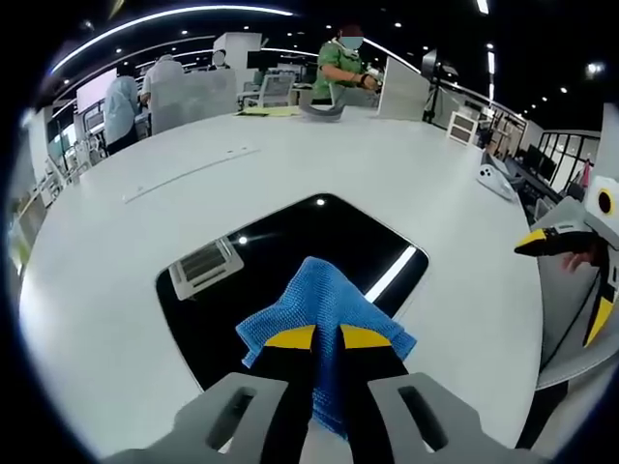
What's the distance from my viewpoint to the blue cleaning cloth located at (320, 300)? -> 125mm.
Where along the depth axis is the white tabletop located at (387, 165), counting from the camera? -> Roughly 384mm.
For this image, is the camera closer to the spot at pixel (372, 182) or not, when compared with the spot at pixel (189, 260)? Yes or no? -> No
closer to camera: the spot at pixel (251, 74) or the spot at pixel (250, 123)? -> The closer one is the spot at pixel (250, 123).
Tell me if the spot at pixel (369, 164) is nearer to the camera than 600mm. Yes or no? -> Yes
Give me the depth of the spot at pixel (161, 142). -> It's 458mm away.
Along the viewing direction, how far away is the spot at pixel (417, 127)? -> 968mm or so.
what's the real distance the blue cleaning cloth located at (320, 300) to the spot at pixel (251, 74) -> About 4890mm.
